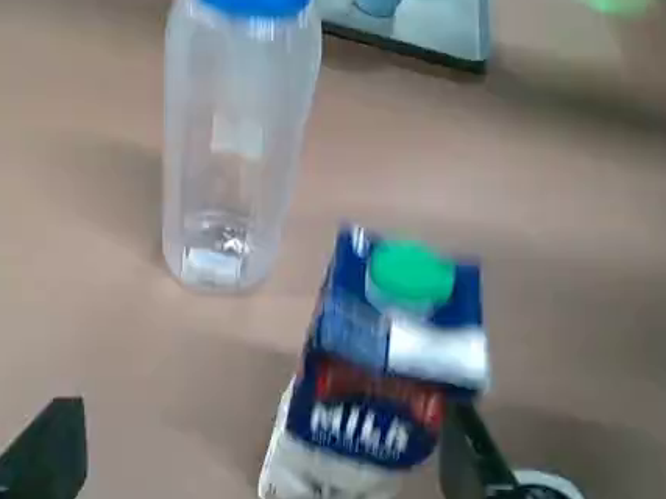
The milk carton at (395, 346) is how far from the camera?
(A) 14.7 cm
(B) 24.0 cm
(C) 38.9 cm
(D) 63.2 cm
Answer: (B)
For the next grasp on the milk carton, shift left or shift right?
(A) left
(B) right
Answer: (B)
